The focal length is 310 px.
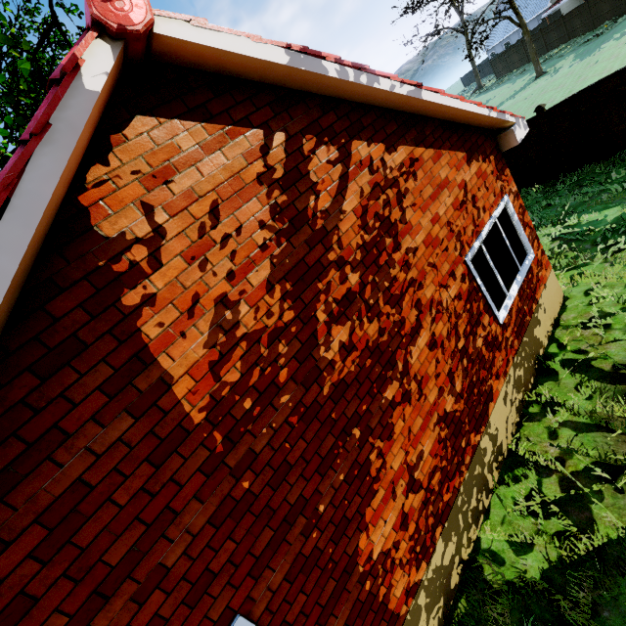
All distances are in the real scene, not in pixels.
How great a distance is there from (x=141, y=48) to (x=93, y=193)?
3.82 ft

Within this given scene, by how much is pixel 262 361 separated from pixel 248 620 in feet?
7.17

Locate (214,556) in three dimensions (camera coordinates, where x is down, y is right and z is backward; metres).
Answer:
(2.00, -0.81, -2.57)

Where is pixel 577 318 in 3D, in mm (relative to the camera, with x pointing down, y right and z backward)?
(108, 5293, -6262)

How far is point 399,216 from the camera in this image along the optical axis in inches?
162

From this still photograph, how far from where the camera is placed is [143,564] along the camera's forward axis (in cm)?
230

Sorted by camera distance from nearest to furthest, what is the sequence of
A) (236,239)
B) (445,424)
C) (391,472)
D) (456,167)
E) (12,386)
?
(12,386) → (236,239) → (391,472) → (445,424) → (456,167)

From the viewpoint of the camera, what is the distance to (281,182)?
10.4 feet

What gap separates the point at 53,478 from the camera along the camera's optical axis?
2.06 meters

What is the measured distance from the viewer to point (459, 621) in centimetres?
393

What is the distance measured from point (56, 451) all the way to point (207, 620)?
1.82 metres

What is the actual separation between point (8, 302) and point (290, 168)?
2545 mm

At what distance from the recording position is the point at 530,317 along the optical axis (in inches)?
234

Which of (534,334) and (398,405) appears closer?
(398,405)

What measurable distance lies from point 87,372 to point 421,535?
4.13 metres

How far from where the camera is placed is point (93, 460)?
2.18 metres

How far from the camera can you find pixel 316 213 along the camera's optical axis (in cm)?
338

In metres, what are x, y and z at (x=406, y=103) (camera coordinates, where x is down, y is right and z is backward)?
(-2.73, 1.22, -4.08)

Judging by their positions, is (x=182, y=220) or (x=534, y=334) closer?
(x=182, y=220)

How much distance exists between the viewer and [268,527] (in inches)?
112

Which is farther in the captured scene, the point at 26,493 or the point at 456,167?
the point at 456,167

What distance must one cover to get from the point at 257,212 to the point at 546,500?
536cm

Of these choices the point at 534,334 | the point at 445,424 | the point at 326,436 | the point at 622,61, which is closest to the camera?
the point at 326,436
